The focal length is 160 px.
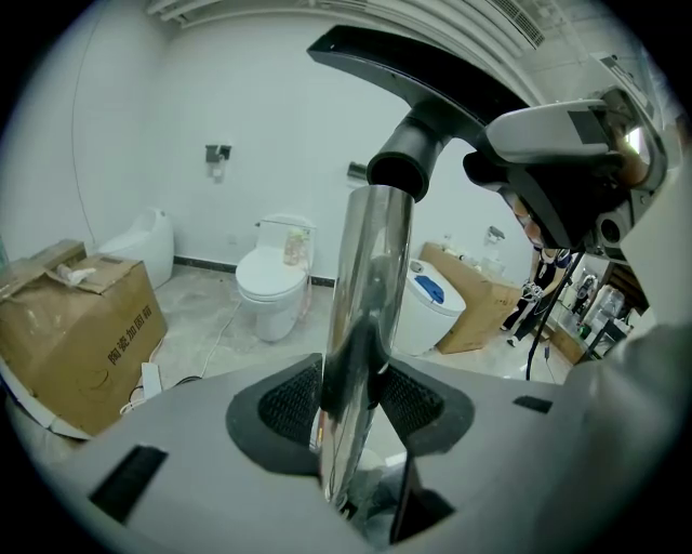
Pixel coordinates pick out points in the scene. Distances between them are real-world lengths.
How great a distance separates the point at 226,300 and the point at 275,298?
0.749m

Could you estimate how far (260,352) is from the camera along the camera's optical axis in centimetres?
80.0

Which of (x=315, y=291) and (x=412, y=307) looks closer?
(x=412, y=307)

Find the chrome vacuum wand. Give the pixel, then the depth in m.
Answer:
(374, 281), 0.075 m

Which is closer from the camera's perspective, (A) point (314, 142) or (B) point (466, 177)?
(A) point (314, 142)

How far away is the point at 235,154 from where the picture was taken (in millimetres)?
919

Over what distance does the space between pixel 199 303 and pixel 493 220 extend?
2.999 meters

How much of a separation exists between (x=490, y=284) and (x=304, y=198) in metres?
1.445

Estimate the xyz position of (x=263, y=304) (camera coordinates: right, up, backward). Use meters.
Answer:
(-0.348, -0.121, -0.613)

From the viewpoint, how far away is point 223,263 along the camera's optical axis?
1309mm

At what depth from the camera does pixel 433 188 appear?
1.285m

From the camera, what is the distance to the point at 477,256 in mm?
1726

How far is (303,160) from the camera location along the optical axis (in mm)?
1048

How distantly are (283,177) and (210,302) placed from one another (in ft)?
3.533

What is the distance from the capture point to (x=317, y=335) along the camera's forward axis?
1025mm

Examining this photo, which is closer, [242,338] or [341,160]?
[242,338]

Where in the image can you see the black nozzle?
[434, 76]

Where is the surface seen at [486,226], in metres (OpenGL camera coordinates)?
(1.611, 0.567, -1.548)

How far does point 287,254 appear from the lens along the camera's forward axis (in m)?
0.791
